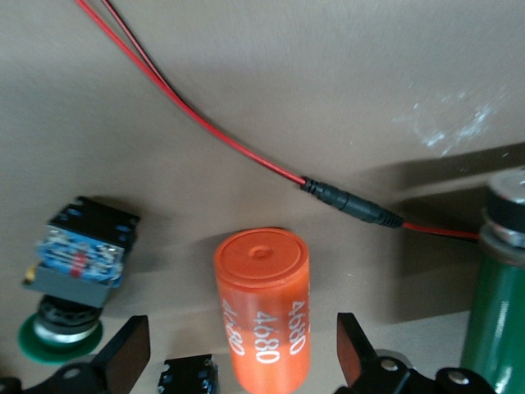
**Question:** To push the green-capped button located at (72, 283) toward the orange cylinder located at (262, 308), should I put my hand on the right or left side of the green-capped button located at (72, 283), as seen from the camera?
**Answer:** Left.

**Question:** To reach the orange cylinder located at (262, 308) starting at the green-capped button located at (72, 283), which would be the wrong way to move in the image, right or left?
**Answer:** Left.

